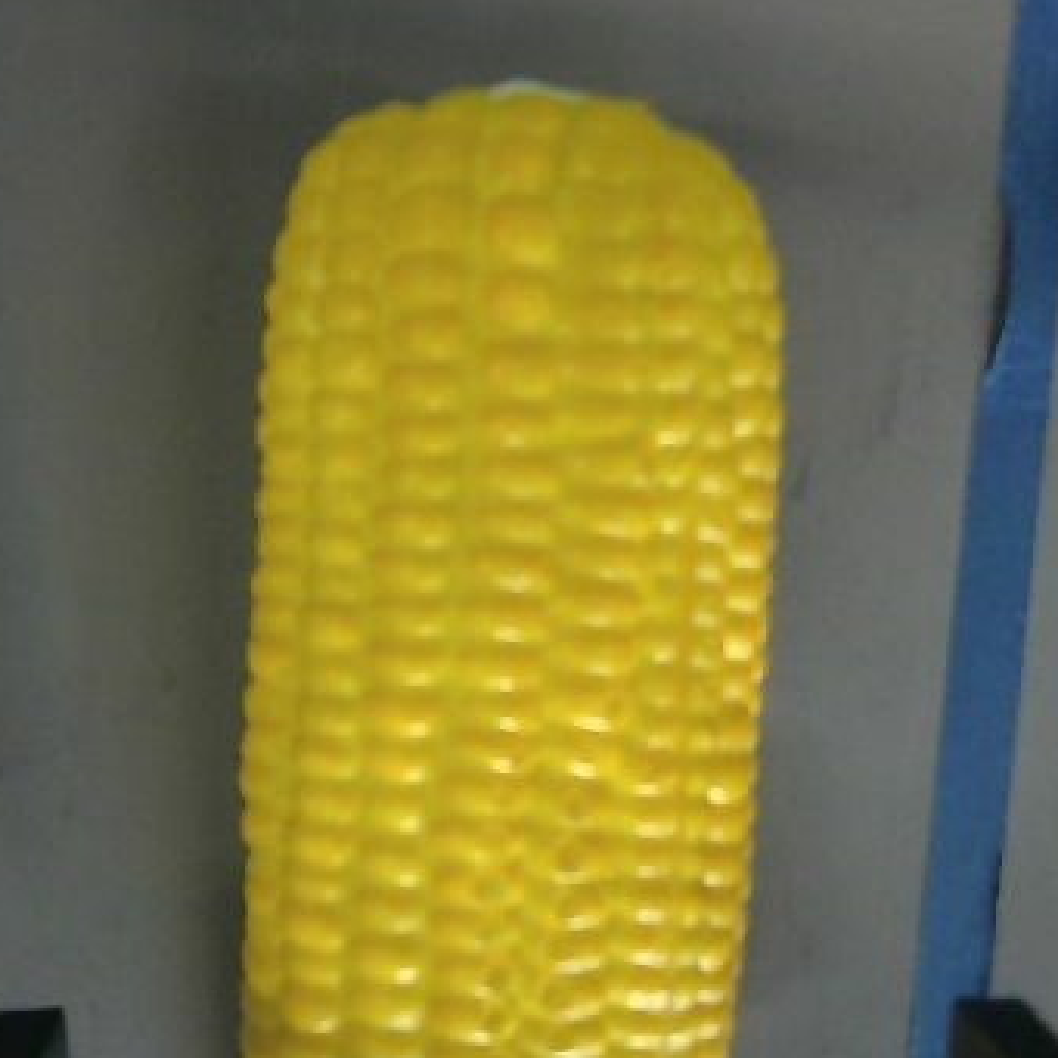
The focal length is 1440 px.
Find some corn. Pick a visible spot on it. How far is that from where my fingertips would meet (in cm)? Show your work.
Where the fingertips would meet: at (494, 1038), depth ≈ 16.0 cm
Corn: at (522, 417), depth ≈ 12.3 cm
Forward = object depth - fingertip depth = 12.3 - 16.0 = -3.7 cm
Right of the fingertips ≈ 0.0 cm
Down from the fingertips ≈ -6.7 cm
Distance = √(forward² + right² + down²) = √((-3.7)² + 0.0² + (-6.7)²) = 7.7 cm
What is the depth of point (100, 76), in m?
0.16
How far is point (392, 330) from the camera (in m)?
0.13
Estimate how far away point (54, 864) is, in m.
0.16
